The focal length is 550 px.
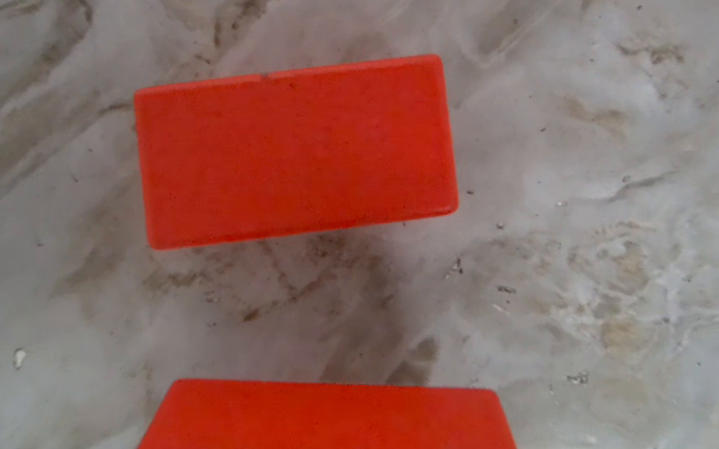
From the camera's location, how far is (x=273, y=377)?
135 mm

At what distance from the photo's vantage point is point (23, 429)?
0.431ft

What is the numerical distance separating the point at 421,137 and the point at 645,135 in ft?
0.222

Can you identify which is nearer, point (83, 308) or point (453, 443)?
point (453, 443)

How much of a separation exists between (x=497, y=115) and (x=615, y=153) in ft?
0.099

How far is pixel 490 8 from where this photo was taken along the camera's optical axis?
0.136 meters

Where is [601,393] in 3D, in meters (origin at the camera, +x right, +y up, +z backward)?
(0.058, -0.038, -0.141)

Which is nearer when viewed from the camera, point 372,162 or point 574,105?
point 372,162

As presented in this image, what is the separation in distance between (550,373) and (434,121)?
0.070 m

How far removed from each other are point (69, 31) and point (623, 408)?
0.159m

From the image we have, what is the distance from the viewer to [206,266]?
0.133 meters

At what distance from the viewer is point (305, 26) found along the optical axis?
13.2 cm

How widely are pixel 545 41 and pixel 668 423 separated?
9.2cm

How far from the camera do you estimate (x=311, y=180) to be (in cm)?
10.4

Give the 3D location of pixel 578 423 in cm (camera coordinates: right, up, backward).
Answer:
(5.2, -4.5, -14.1)

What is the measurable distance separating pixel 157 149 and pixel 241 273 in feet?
0.133

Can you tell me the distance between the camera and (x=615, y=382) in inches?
5.55

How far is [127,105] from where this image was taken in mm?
130

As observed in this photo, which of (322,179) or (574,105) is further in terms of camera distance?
(574,105)

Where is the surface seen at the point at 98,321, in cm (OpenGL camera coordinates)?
(-6.3, -2.1, -13.1)

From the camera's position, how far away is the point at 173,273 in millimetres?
132
